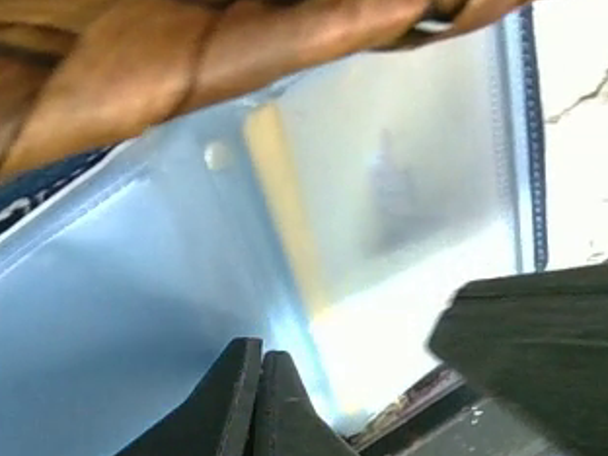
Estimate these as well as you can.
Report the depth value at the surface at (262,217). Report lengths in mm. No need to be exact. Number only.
143

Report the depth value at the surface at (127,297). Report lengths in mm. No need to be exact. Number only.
133

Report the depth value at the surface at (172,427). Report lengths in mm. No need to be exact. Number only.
98

